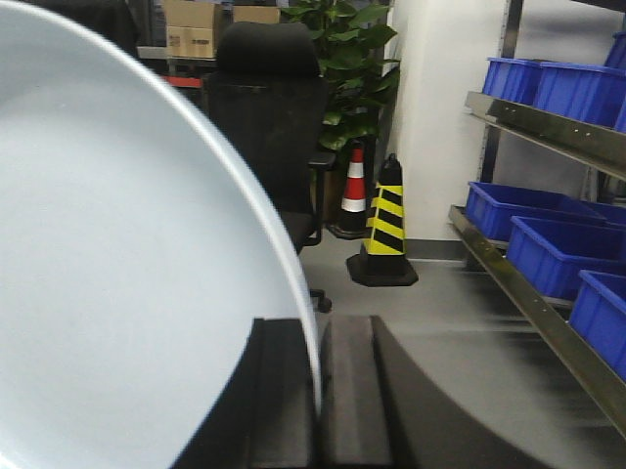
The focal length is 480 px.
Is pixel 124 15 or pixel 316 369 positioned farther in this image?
pixel 124 15

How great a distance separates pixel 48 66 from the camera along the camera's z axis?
13.7 centimetres

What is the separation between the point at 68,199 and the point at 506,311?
2.228 metres

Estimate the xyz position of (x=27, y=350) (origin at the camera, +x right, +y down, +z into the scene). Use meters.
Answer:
(-0.098, 0.046, 0.164)

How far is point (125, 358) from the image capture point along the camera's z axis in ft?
0.510

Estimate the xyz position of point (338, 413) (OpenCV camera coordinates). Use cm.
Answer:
(0.4, 3.3, 8.1)

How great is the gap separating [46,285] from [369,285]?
219.8 cm

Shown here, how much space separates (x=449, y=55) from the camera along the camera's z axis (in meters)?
2.244

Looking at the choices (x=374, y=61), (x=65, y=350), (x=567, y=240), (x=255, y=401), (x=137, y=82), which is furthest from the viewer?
(x=374, y=61)

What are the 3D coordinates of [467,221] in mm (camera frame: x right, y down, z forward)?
(674, 24, 2186)

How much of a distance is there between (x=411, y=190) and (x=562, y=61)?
875 mm

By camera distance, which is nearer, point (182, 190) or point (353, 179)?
point (182, 190)

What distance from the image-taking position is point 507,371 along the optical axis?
5.727 feet

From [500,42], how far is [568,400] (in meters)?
1.478

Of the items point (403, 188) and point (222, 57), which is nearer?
point (222, 57)

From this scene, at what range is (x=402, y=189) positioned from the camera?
2.275m

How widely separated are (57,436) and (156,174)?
0.317ft

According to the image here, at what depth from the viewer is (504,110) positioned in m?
1.824

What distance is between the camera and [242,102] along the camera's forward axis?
189.5 cm

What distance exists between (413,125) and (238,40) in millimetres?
956

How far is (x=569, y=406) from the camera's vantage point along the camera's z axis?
1585 millimetres

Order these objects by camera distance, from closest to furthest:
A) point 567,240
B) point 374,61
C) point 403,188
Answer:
point 567,240 → point 403,188 → point 374,61

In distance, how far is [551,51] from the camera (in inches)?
85.39
